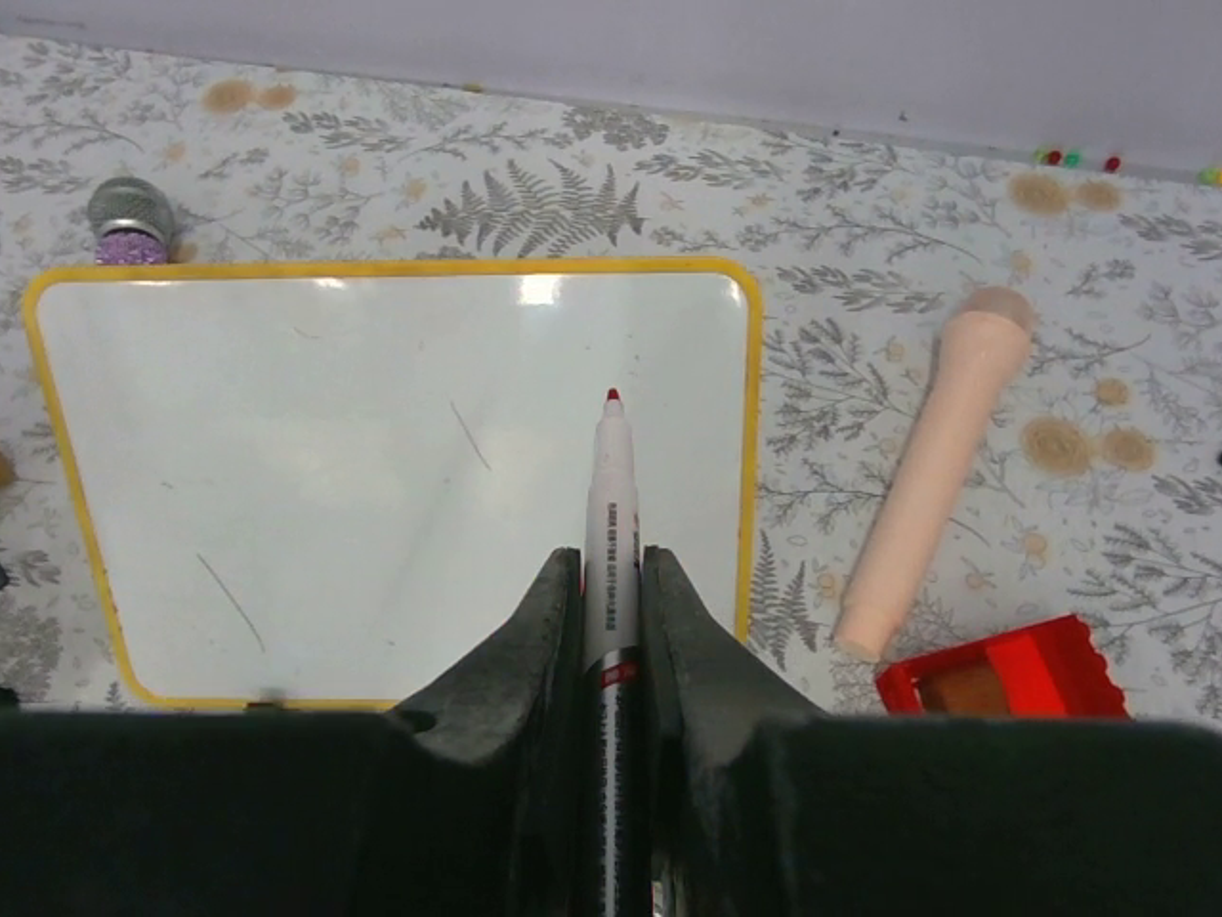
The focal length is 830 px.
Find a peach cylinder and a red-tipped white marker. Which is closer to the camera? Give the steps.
Peach cylinder: pixel (936, 469), depth ≈ 43.5 cm
Red-tipped white marker: pixel (611, 478), depth ≈ 14.9 cm
Compare the depths: 14.9 < 43.5
Closer: red-tipped white marker
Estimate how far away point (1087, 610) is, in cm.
42.9
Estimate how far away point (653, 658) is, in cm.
9.6
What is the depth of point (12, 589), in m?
0.455
